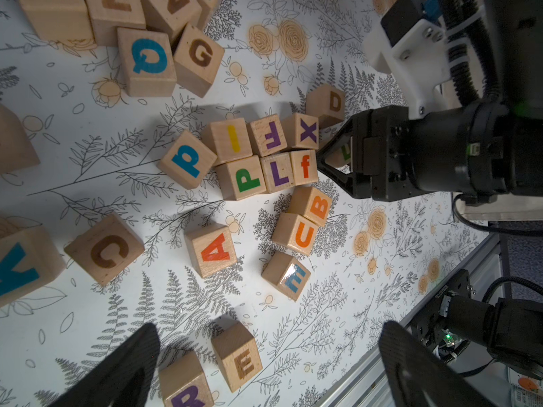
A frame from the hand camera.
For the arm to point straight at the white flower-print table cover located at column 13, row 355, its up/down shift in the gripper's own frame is 0.052 m down.
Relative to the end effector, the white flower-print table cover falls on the left.
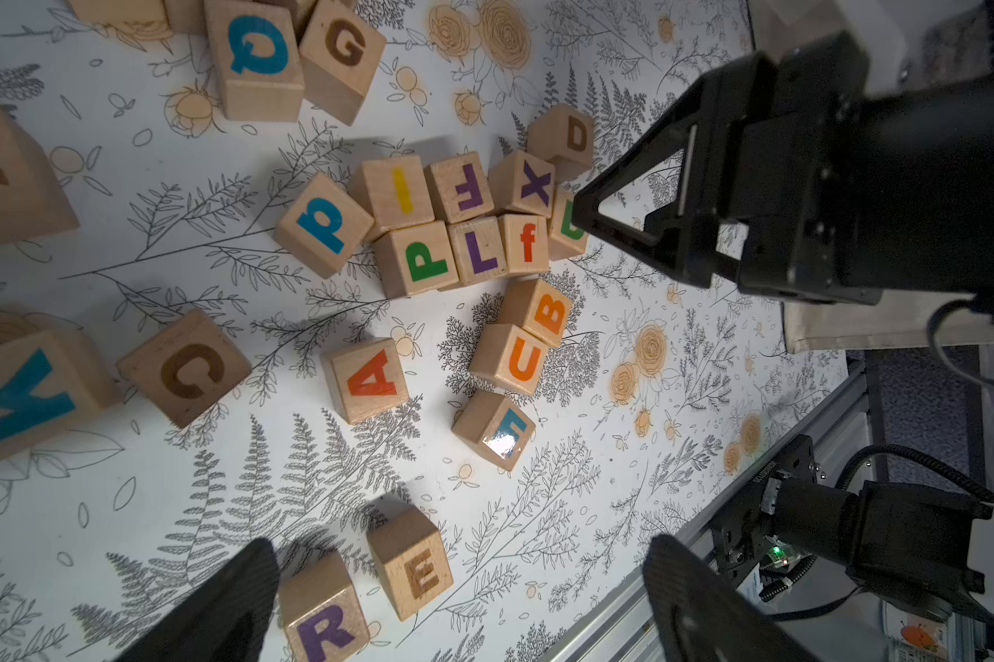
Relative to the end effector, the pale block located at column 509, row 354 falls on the right.
